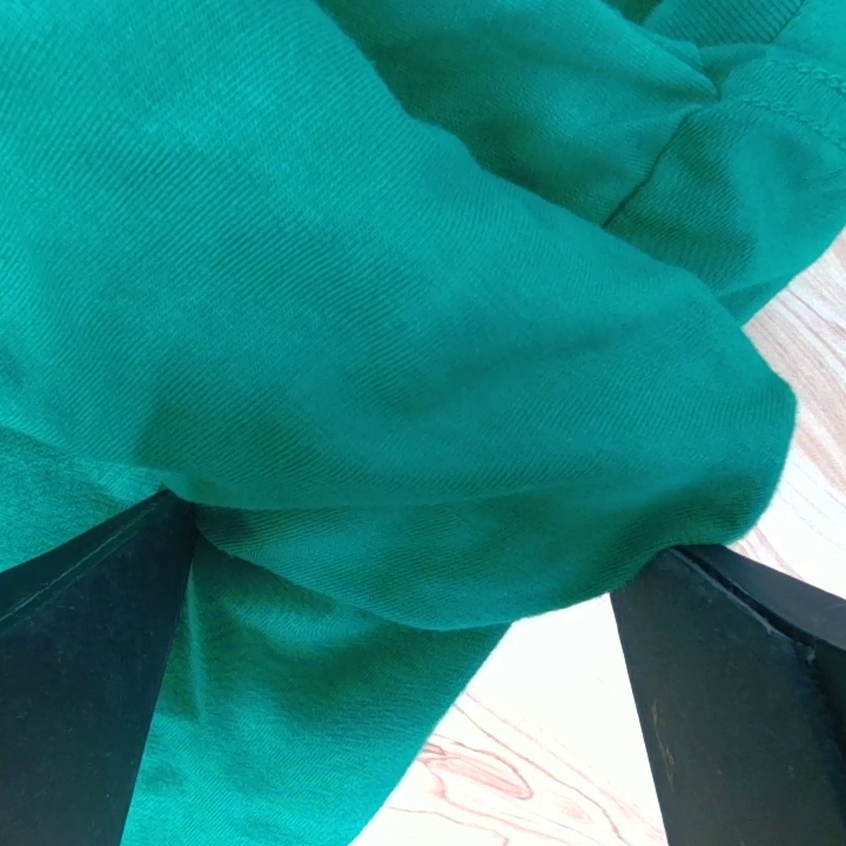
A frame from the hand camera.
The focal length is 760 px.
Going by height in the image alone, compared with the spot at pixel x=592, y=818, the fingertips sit higher.
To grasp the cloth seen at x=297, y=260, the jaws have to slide left.
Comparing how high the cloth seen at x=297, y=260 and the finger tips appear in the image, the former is higher.
